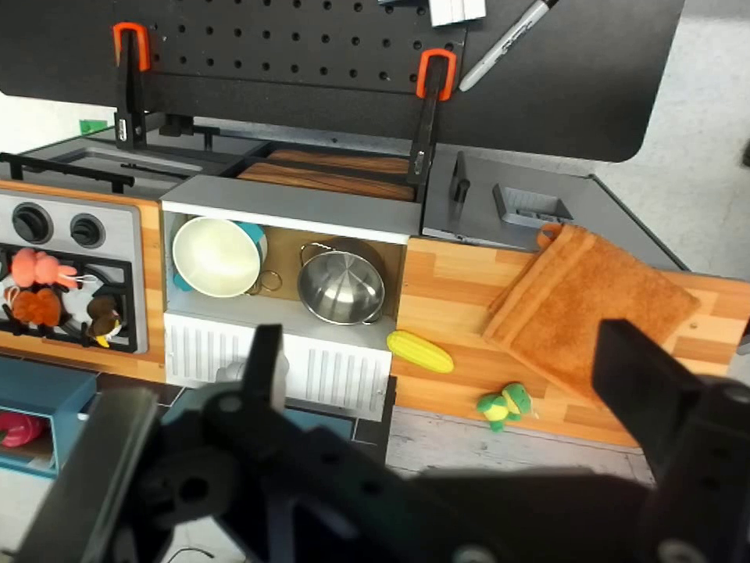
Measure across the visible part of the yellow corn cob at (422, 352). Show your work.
Physical size ≈ 9.2 cm
Edge pixels: (387, 336), (453, 367)
Size in pixels = sqrt((453 - 387)^2 + (367 - 336)^2) = 73 px
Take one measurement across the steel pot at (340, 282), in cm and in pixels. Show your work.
Physical size ≈ 11.8 cm
Edge pixels: (298, 281), (383, 281)
Size in pixels = 383 - 298 = 85 px
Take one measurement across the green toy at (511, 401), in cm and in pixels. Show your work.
Physical size ≈ 6.3 cm
Edge pixels: (485, 418), (527, 392)
Size in pixels = sqrt((527 - 485)^2 + (418 - 392)^2) = 49 px
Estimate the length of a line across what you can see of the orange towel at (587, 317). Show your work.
Physical size ≈ 17.6 cm
Edge pixels: (549, 379), (628, 253)
Size in pixels = sqrt((628 - 549)^2 + (379 - 253)^2) = 149 px
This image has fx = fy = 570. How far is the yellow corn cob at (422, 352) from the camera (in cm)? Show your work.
Distance = focal length * physical size / size in pixels = 570 * 9.2 / 73 = 71.8 cm
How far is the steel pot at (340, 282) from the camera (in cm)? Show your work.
Distance = focal length * physical size / size in pixels = 570 * 11.8 / 85 = 79.1 cm
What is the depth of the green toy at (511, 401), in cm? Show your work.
Distance = focal length * physical size / size in pixels = 570 * 6.3 / 49 = 73.3 cm
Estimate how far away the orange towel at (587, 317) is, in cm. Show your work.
Distance = focal length * physical size / size in pixels = 570 * 17.6 / 149 = 67.3 cm
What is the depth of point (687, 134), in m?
1.125
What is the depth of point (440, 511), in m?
0.077
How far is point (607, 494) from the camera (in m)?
0.089
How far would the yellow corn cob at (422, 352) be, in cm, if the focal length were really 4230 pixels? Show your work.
Distance = focal length * physical size / size in pixels = 4230 * 9.2 / 73 = 533.1 cm
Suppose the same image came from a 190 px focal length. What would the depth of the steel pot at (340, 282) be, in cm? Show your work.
Distance = focal length * physical size / size in pixels = 190 * 11.8 / 85 = 26.4 cm
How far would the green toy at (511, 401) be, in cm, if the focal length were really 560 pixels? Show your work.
Distance = focal length * physical size / size in pixels = 560 * 6.3 / 49 = 72.0 cm
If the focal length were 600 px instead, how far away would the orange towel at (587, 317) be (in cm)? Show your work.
Distance = focal length * physical size / size in pixels = 600 * 17.6 / 149 = 70.9 cm
